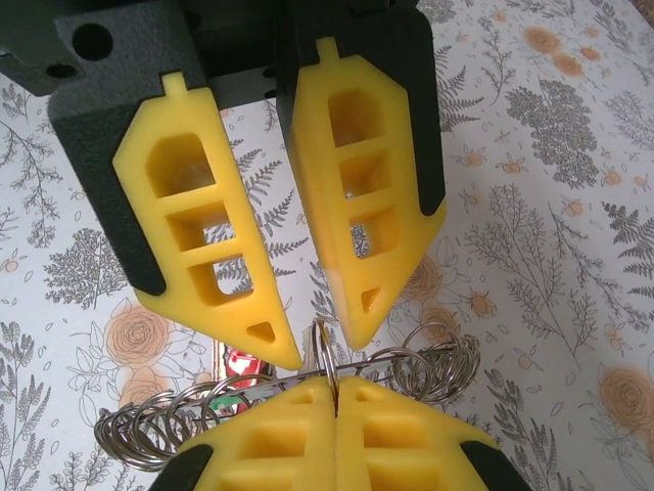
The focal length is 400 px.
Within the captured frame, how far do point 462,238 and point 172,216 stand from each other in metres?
0.276

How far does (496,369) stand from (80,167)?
279 millimetres

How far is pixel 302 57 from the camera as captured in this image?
0.073 m

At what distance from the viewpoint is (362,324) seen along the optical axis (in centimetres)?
9.1

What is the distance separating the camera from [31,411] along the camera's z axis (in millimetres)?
233

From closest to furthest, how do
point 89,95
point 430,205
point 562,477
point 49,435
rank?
point 89,95 < point 430,205 < point 49,435 < point 562,477

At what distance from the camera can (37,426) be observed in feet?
0.755

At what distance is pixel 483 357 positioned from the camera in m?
0.278

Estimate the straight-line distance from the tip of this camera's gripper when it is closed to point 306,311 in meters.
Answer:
0.185

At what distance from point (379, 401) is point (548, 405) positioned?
0.250m

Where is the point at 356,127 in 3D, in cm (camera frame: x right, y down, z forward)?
(0.6, -2.6, 9.0)

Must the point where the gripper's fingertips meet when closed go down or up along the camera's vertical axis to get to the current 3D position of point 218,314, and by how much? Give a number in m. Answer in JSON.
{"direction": "up", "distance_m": 0.021}

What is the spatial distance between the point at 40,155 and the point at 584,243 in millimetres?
440

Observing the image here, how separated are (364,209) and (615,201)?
0.366 m

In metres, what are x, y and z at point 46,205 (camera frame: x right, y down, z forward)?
(-0.207, -0.029, 0.288)

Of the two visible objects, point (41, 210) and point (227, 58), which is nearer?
point (227, 58)

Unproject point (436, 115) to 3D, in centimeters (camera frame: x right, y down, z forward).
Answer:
(2.2, -2.7, 8.1)

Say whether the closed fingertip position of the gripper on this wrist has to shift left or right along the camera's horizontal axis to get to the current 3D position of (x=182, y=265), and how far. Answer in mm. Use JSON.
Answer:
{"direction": "left", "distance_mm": 29}

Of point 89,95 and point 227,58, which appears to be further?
point 227,58

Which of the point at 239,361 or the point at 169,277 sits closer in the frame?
the point at 169,277

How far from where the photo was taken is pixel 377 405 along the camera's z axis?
0.075m

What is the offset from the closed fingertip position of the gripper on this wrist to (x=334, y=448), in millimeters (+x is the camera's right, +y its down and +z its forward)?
(0, -4, -31)

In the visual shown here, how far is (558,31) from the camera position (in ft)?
1.457

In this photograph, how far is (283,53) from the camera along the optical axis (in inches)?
3.45

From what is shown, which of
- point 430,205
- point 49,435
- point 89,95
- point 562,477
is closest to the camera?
point 89,95

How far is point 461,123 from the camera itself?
1.207ft

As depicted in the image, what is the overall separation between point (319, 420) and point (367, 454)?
0.012m
